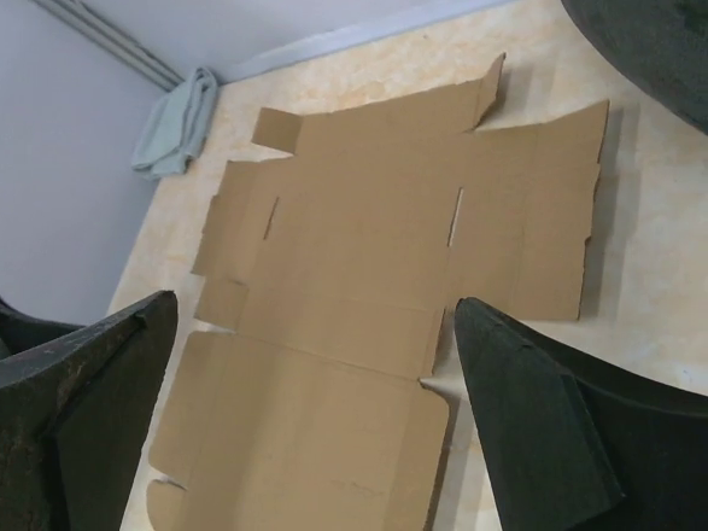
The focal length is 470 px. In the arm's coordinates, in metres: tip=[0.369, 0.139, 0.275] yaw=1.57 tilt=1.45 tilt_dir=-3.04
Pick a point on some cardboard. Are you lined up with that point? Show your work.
Cardboard: at (302, 422)
Going straight down, the gripper lands at: (544, 425)
Offset right in the picture ≈ -0.222 m
Offset up in the picture ≈ 0.028 m
Picture right, in the arm's axes = (cos(yaw), sin(yaw)) = (cos(1.57), sin(1.57)) = (0.001, 1.000)
Picture up, in the arm's axes = (-sin(yaw), cos(yaw)) = (-1.000, 0.001)
Move = offset right × picture right + offset up × picture up = -0.222 × (0.001, 1.000) + 0.028 × (-1.000, 0.001) = (-0.028, -0.222) m
New position = tip + move = (0.369, 0.139) + (-0.028, -0.222) = (0.341, -0.083) m
Distance to move = √((-0.028)² + (-0.222)²) = 0.224 m
Lined up (within 0.02 m)? 0.224 ≥ 0.02, so no
